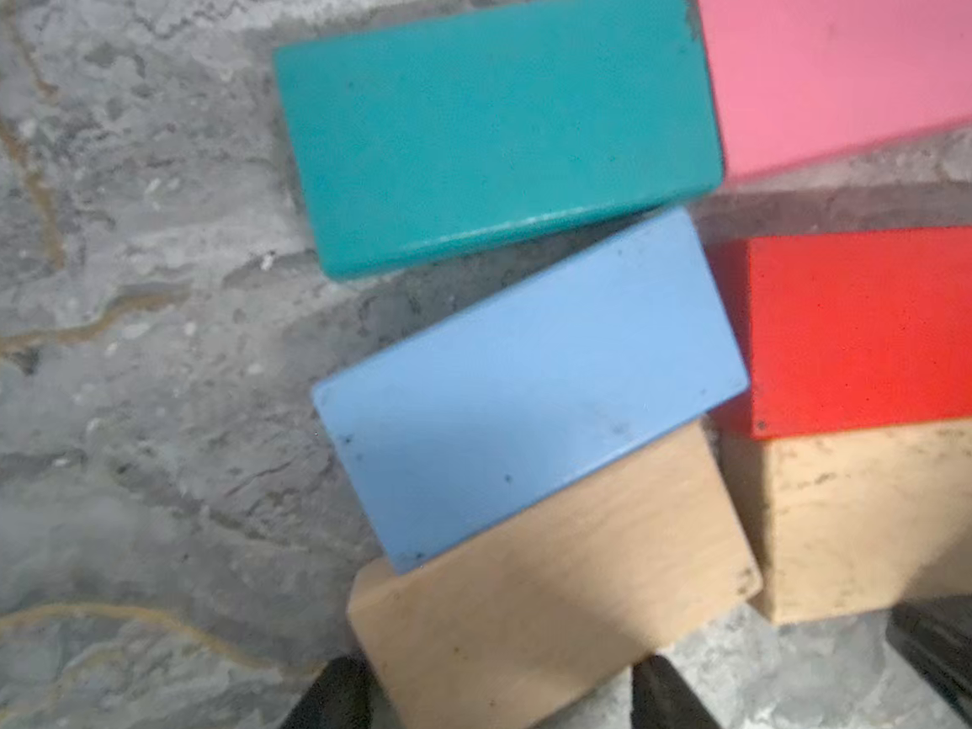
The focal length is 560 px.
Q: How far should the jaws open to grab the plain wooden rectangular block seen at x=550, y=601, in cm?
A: Approximately 2.9 centimeters.
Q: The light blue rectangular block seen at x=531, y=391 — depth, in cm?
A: Estimated at 8.2 centimeters.
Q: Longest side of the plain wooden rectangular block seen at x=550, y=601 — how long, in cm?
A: Estimated 5.9 centimeters.
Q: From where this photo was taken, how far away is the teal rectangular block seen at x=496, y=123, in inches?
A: Close to 3.1 inches.
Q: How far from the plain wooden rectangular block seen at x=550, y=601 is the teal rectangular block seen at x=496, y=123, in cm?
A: It's about 6.6 centimeters.
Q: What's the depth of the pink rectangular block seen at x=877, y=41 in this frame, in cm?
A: 8.5 centimeters.
